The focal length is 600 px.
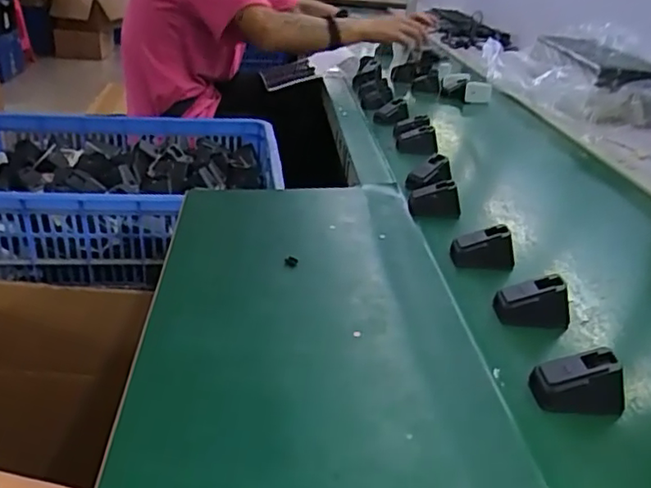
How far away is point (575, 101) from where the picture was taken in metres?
1.24

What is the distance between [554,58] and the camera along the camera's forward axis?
4.520 ft

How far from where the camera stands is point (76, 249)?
91.1cm

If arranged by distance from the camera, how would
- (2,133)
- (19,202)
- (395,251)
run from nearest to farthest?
(395,251) → (19,202) → (2,133)

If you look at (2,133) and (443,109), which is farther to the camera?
(443,109)

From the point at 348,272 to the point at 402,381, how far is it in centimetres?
16.9

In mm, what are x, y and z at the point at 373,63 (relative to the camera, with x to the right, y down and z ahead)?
(122, -460, 1520)

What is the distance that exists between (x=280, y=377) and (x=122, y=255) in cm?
52.1

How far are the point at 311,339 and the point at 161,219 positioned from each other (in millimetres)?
455

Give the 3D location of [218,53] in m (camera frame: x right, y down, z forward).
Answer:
(-0.251, -0.447, 1.401)

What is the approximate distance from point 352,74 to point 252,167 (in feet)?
1.55

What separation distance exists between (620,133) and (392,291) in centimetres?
83.3

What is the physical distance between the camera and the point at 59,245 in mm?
905

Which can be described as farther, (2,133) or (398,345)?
(2,133)

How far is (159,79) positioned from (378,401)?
3.956 ft

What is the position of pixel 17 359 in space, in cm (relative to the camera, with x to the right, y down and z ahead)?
(-48.1, 18.0, 93.2)

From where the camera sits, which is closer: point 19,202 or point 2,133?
point 19,202

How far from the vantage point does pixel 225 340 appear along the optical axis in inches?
21.18

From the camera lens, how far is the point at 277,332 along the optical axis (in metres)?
0.54

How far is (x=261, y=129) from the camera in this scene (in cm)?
120.0

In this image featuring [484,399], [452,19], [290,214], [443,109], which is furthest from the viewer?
[452,19]

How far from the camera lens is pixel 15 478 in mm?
310

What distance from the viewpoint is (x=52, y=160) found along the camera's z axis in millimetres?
1109
